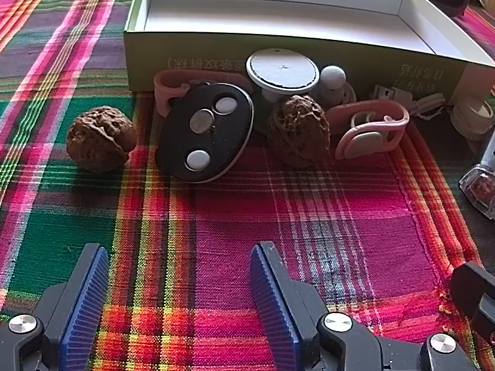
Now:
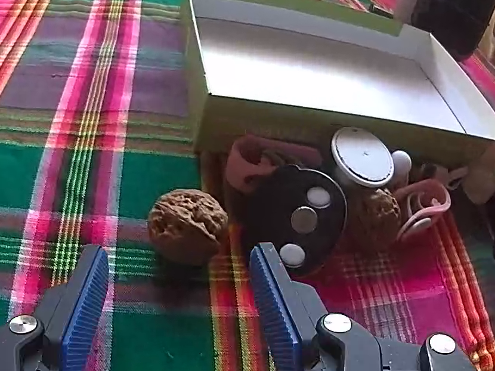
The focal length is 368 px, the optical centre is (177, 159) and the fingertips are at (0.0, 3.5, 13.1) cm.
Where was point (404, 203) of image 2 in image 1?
[347, 120]
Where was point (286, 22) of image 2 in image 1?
out of view
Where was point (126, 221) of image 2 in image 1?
[60, 146]
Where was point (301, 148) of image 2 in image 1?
[227, 75]
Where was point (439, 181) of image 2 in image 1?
[398, 102]
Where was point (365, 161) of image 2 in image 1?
[282, 72]
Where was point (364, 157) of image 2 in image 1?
[281, 69]
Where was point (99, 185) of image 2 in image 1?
[45, 123]
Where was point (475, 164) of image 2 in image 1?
[455, 93]
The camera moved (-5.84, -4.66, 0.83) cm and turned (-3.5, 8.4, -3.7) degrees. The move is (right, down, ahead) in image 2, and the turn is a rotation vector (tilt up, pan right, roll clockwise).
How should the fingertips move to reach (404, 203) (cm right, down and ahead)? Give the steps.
Same point in image 1: (347, 120)
Lens distortion: too large to triangulate
Depth by eye ≈ 16.3 cm
Right of the camera ≈ 11.7 cm
Down from the camera ≈ 2.2 cm
From the fingertips = (right, down, depth) − fingertips = (11.7, 2.2, 16.3) − (0.0, 3.5, 13.1) = (11.7, -1.3, 3.2) cm
If I closed now, would that point be between the fingertips? no
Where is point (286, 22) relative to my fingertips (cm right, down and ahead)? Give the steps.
Same point in image 1: out of view, so can't triangulate
Depth by eye ≈ 27.5 cm
Right of the camera ≈ 8.8 cm
Down from the camera ≈ -11.1 cm
From the fingertips = (right, down, depth) − fingertips = (8.8, -11.1, 27.5) − (0.0, 3.5, 13.1) = (8.8, -14.6, 14.4) cm
If I closed now, would that point be between the fingertips? no
